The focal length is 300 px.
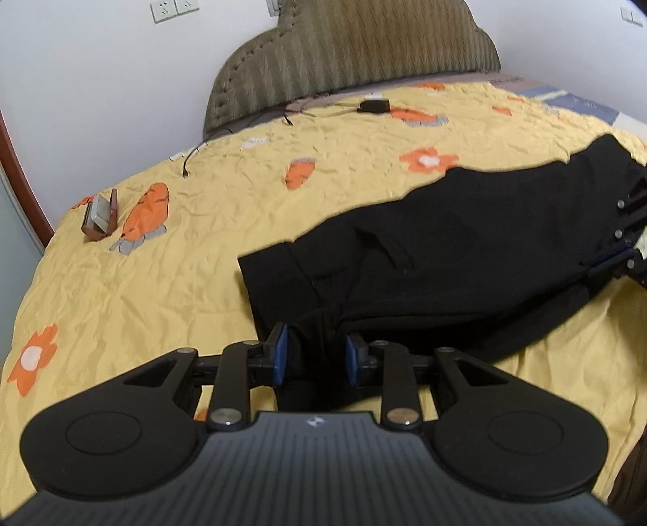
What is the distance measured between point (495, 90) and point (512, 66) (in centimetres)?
142.8

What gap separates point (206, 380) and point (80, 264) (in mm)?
417

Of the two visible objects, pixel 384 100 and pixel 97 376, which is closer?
pixel 97 376

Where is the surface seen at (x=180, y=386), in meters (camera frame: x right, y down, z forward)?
(-0.038, 0.035, 0.073)

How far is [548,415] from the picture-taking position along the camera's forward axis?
4.9 centimetres

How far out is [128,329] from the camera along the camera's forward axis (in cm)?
23.6

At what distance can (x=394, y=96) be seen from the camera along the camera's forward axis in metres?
0.77

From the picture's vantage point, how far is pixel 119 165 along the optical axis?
0.88 meters

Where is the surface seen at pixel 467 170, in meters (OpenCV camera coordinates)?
(0.190, -0.114, 0.340)

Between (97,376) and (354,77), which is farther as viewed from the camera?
(354,77)

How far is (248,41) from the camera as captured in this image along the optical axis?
0.90 meters

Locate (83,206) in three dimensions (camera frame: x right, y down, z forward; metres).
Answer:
(-0.586, -0.135, 0.580)

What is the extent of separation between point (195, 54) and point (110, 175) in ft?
1.75

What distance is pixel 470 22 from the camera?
51.32 inches

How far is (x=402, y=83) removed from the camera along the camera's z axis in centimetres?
126.3

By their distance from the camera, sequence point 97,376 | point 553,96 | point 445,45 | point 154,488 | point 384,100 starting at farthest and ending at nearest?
1. point 445,45
2. point 553,96
3. point 384,100
4. point 97,376
5. point 154,488

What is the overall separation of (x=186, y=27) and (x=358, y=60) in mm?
746

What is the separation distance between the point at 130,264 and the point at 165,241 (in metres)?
0.06

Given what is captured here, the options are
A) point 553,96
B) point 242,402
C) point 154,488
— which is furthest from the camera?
point 553,96

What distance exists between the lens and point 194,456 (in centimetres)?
4.8

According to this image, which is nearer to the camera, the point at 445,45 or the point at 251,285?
the point at 251,285

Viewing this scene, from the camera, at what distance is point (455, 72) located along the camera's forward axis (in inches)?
56.32

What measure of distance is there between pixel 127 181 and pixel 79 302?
1.524 ft
